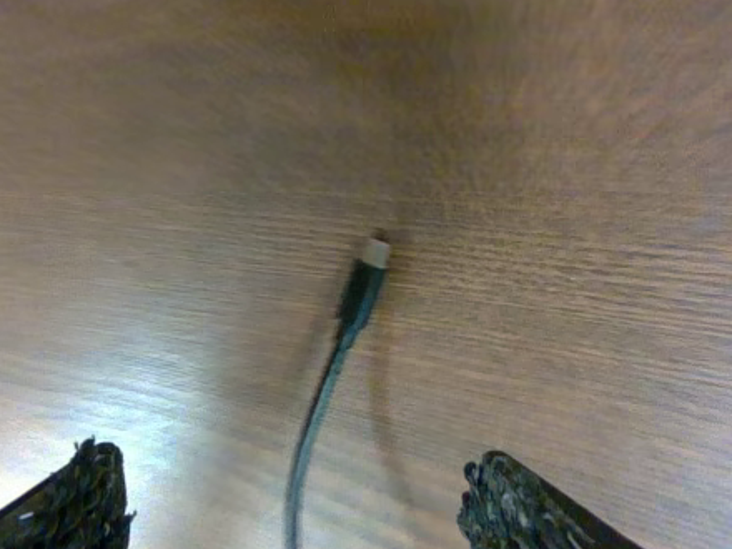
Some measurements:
<question>At what distance from the camera does the spot at (x=664, y=168) appear?</question>
<answer>0.129 m</answer>
<question>From this vantage point, how far off is the spot at (x=441, y=288)?</question>
<answer>0.158 m</answer>
<question>Depth of the spot at (x=536, y=2) from the viewer?</question>
<answer>0.132 m</answer>
